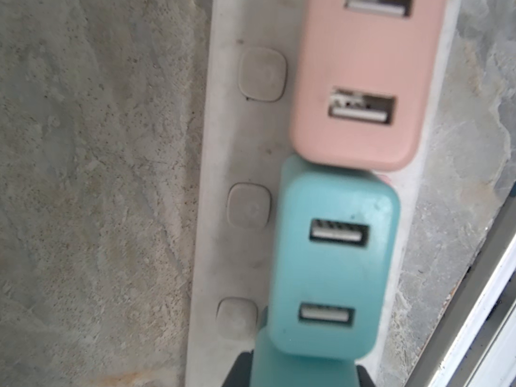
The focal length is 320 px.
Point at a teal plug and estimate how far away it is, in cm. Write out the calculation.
Pixel: (338, 209)
Edges: (274, 252), (389, 266)
Size in pixels = √((389 − 274)² + (266 − 252)²) = 116 px
Real size ≈ 2.5 cm
Distance from the camera = focal length × real size ÷ size in pixels = 320 × 2.5 ÷ 116 = 6.9 cm
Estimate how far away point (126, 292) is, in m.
0.15
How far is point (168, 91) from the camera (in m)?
0.13
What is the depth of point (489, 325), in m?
0.16
